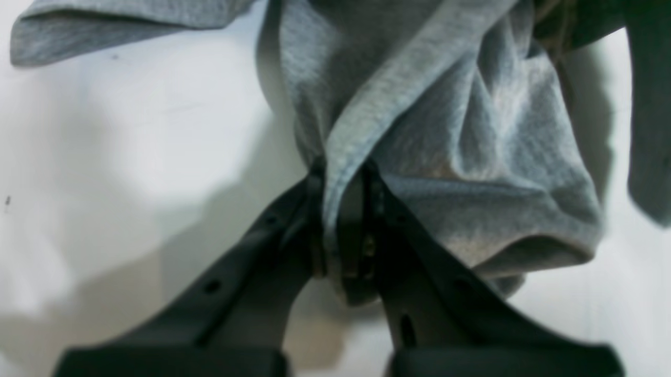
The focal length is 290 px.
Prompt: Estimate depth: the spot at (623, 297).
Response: I'd say 15.1 centimeters.

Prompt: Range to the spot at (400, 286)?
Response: It's about 8.1 centimeters away.

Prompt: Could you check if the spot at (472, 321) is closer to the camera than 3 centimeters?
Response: no

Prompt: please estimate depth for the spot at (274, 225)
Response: It's 8.1 centimeters away.

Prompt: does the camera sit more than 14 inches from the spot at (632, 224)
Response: no

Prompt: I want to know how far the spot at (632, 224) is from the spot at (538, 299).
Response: Roughly 7.5 centimeters in a straight line.

